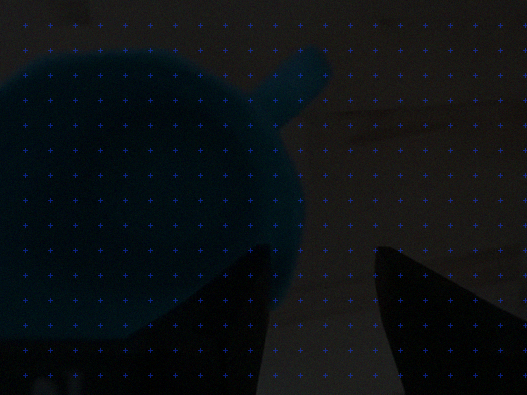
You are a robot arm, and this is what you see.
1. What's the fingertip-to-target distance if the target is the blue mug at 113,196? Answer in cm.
About 12.6 cm
